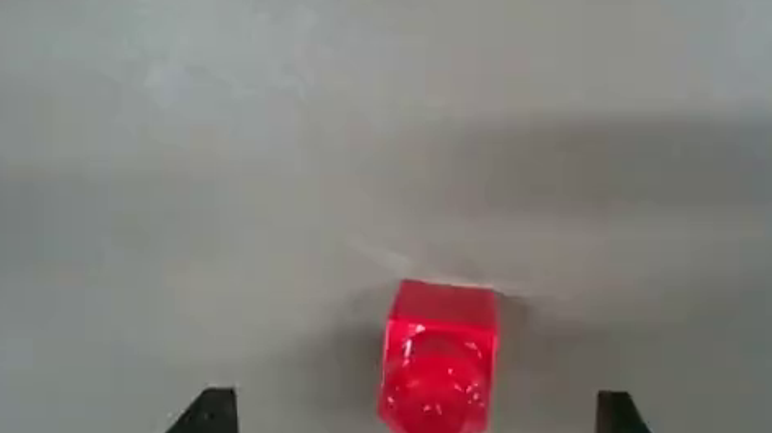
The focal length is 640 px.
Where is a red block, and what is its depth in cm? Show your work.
Location: (440, 361)
Endpoints: (382, 361), (492, 372)
Span in the image = √((492 − 382)² + (372 − 361)²) = 111 px
True span ≈ 2.9 cm
Depth = focal length × true span ÷ span in the image = 640 × 2.9 ÷ 111 = 16.7 cm
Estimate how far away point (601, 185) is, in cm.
19.7
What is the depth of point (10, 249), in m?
0.204
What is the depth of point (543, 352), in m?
0.206
